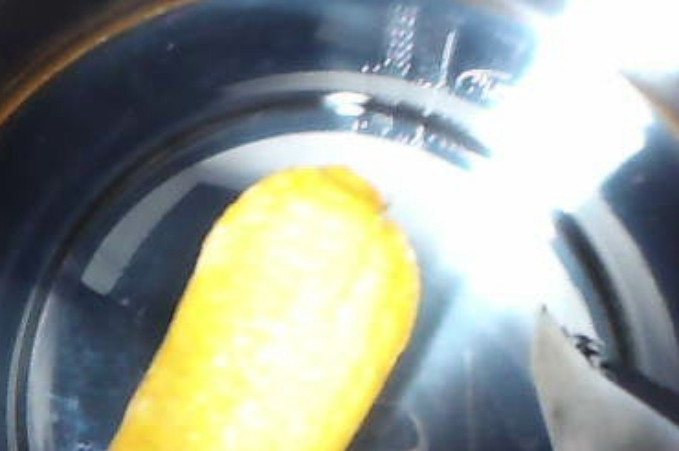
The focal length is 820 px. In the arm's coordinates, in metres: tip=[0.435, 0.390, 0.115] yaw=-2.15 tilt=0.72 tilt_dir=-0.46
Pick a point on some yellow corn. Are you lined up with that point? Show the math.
Yellow corn: pixel (290, 327)
Where the gripper would land, going straight down: (256, 350)
Offset right in the picture ≈ 0.006 m
Offset up in the picture ≈ 0.004 m
Picture right, in the arm's axes = (cos(yaw), sin(yaw)) = (cos(-2.15), sin(-2.15)) = (-0.547, -0.837)
Picture up, in the arm's axes = (-sin(yaw), cos(yaw)) = (0.837, -0.547)
Move = offset right × picture right + offset up × picture up = 0.006 × (-0.547, -0.837) + 0.004 × (0.837, -0.547) = (0.000, -0.007) m
New position = tip + move = (0.435, 0.390) + (0.000, -0.007) = (0.435, 0.383) m
Length of the move = √(0.000² + (-0.007)²) = 0.007 m
Lined up (within 0.02 m)? 0.007 < 0.02, so yes
